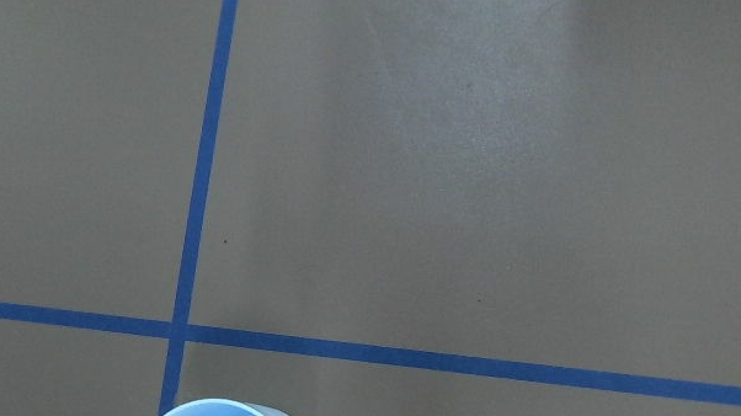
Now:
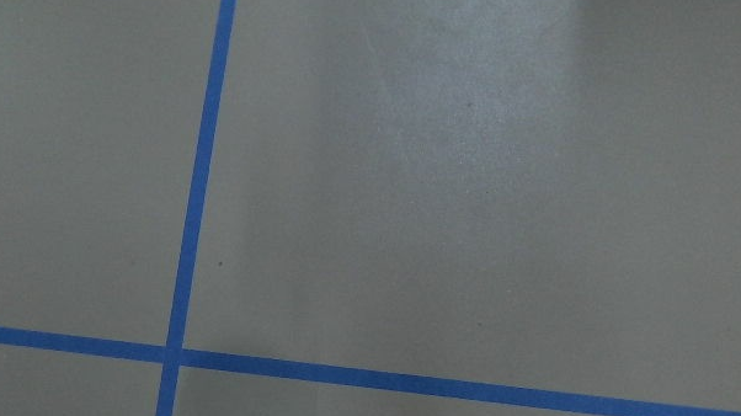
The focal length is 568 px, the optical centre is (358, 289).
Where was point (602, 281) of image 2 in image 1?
[600, 257]
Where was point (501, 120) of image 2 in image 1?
[500, 100]
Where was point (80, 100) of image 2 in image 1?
[89, 83]
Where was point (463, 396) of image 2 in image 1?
[463, 370]
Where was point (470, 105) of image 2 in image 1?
[470, 85]
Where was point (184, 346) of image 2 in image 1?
[189, 322]
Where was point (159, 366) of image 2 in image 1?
[165, 341]
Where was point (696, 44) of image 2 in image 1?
[693, 25]
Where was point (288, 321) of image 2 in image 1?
[291, 298]
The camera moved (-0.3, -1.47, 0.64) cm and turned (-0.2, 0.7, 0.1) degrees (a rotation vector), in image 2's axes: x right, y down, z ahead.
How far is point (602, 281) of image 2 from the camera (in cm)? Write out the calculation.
In image 1: (600, 257)
Lens distortion: small
Corrected for the turn = (600, 257) rotated by (0.2, -0.7, -0.1) degrees = (592, 255)
Shift in y = 255 − 281 = -26 px
Pixels from centre = 255 − 289 = -34 px
Depth = (focal length × move down − pixels from centre × move ahead) ÷ shift = (568 × (-1.47) − (-34) × 0.64) ÷ (-26) = (-834.96 − (-21.76)) ÷ (-26) = -813.2 ÷ (-26) = 31.3 cm
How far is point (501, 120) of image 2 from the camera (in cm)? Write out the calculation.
In image 1: (500, 100)
Lens distortion: small
Corrected for the turn = (500, 100) rotated by (0.2, -0.7, -0.1) degrees = (492, 98)
Shift in y = 98 − 120 = -22 px
Pixels from centre = 98 − 289 = -191 px
Depth = (focal length × move down − pixels from centre × move ahead) ÷ shift = (568 × (-1.47) − (-191) × 0.64) ÷ (-22) = (-834.96 − (-122.24)) ÷ (-22) = -712.72 ÷ (-22) = 32.4 cm
